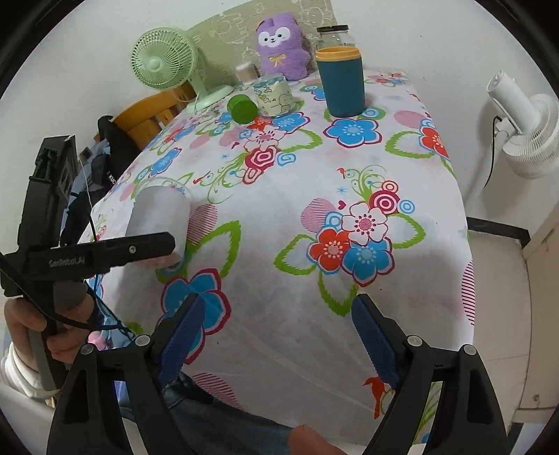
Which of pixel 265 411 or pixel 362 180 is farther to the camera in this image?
pixel 362 180

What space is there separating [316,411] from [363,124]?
1.069 ft

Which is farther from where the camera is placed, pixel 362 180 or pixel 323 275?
pixel 362 180

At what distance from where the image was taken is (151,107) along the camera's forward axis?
697 millimetres

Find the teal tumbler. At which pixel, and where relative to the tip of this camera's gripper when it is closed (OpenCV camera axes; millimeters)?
(344, 82), offset (89, -249, 95)

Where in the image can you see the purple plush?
(281, 46)

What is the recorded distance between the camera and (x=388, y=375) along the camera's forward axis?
0.06m

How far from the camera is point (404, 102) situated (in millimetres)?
272

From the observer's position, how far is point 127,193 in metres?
0.38

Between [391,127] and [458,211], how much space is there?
15.7 centimetres

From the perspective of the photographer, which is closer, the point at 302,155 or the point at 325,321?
the point at 325,321

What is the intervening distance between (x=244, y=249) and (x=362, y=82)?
0.28 metres

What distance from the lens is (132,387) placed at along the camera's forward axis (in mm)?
43

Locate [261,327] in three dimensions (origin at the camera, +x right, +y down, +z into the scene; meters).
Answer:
(-0.012, 0.066, 0.151)

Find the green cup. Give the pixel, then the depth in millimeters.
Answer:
(242, 108), 329 millimeters

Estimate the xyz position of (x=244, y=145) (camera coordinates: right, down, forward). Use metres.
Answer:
(-0.052, -0.143, 0.305)

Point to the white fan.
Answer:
(524, 126)

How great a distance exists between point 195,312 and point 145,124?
110.4cm

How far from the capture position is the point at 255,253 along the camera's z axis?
7.45 inches

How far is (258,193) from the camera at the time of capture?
0.23 m

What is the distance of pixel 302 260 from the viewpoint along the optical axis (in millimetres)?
172
